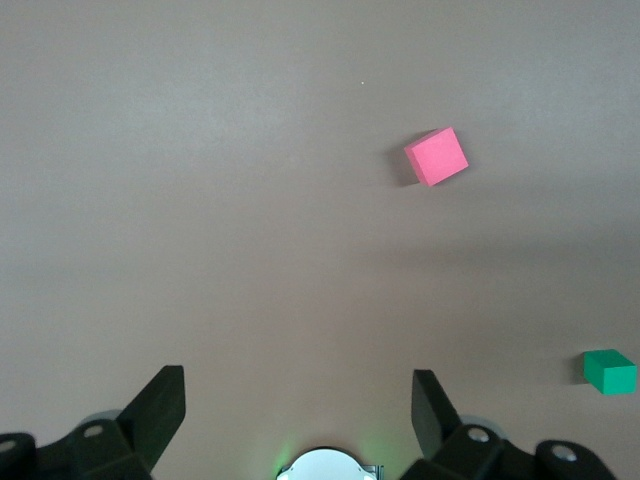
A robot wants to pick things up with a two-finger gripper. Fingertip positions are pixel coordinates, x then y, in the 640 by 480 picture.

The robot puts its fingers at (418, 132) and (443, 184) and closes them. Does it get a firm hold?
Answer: Yes

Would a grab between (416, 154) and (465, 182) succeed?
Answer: No

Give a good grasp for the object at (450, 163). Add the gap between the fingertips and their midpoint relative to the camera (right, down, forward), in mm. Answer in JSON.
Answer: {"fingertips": [[419, 130], [448, 182]], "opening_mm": 86, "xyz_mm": [158, -125, 550]}

